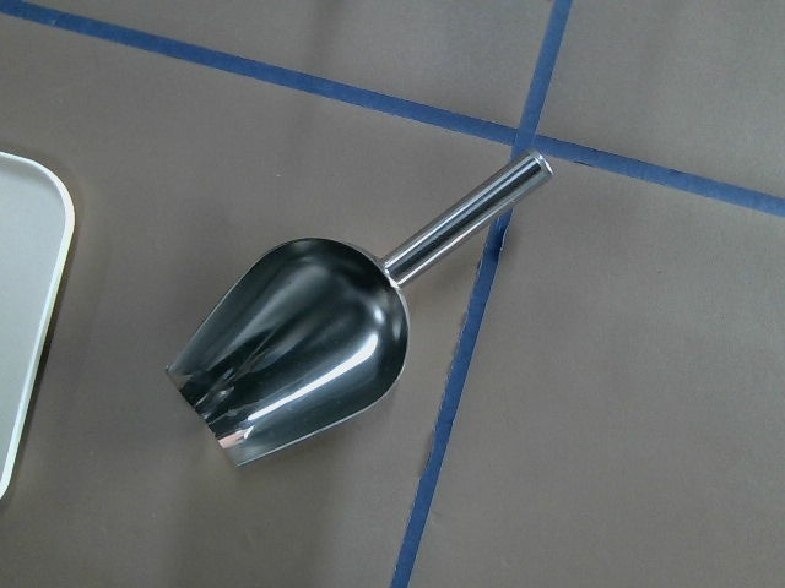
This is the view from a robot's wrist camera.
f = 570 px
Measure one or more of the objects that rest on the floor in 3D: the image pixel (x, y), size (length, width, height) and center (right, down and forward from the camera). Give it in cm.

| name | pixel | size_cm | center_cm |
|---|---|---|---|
| metal scoop | [314, 333] | [22.5, 9.3, 5.6] | [-1.8, 0.5, 30.4] |

